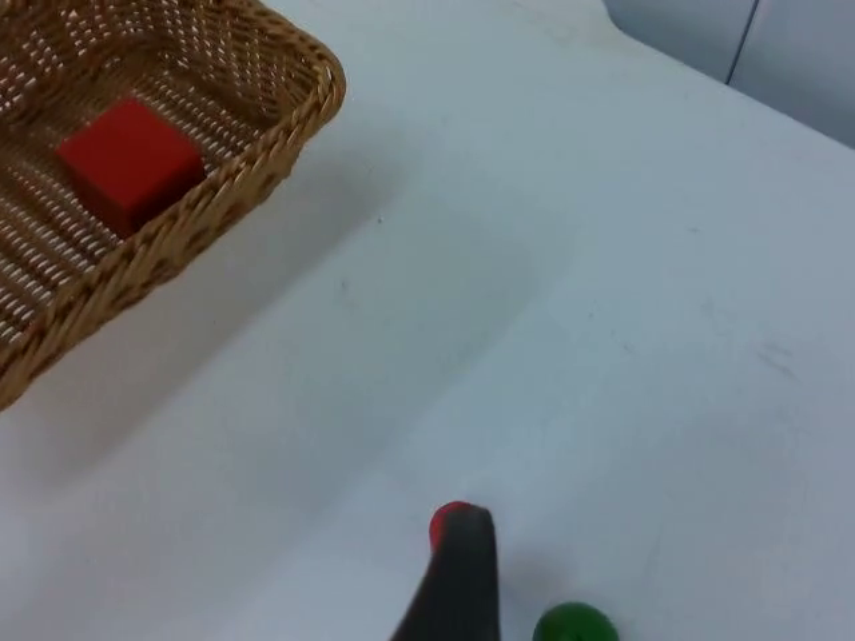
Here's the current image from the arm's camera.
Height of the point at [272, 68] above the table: 90 mm
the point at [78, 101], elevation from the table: 40 mm
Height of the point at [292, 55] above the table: 109 mm
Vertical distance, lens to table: 443 mm
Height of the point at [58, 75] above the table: 52 mm
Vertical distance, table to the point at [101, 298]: 96 mm
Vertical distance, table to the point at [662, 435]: 0 mm
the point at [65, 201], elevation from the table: 39 mm
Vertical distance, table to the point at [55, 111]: 39 mm
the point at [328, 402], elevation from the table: 0 mm
